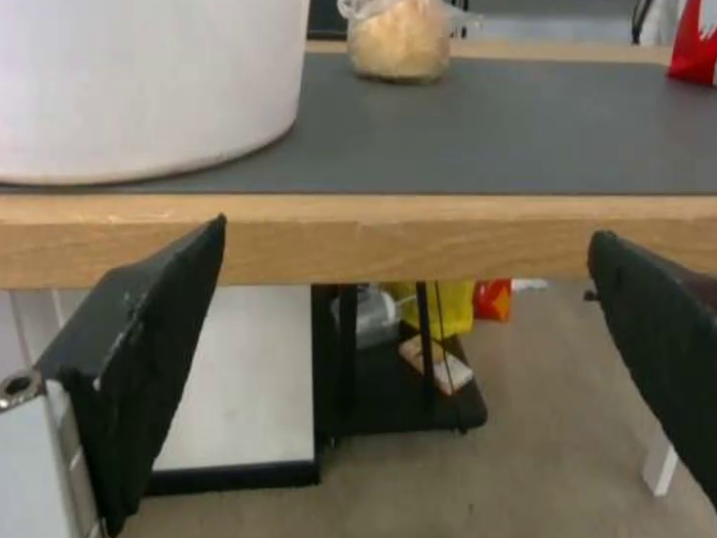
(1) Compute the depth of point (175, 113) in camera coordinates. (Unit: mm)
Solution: 200 mm
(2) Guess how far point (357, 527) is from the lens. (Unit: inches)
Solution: 40.7 in
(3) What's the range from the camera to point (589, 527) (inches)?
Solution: 41.0 in
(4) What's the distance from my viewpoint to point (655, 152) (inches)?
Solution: 10.5 in
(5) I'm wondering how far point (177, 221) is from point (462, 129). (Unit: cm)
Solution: 18.4 cm
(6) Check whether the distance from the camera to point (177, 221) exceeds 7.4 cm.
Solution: yes
